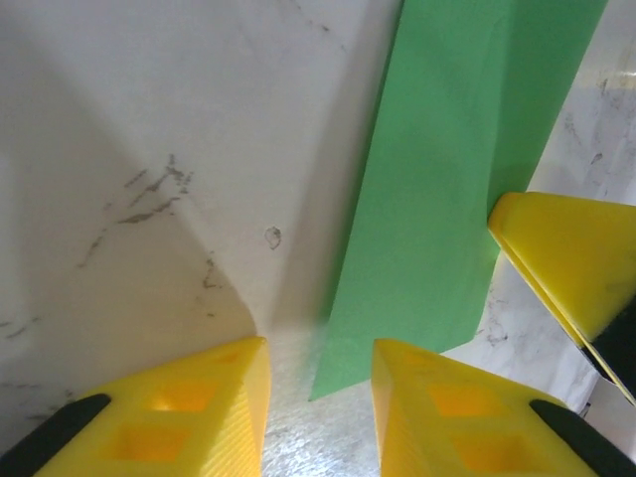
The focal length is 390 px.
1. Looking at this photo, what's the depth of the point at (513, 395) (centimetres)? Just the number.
6.4
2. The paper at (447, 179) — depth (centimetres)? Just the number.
11.7
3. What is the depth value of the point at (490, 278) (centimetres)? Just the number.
16.4
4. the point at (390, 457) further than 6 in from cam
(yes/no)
No
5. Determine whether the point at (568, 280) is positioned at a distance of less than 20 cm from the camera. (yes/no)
Yes
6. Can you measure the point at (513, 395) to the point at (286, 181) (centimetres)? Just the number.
5.6
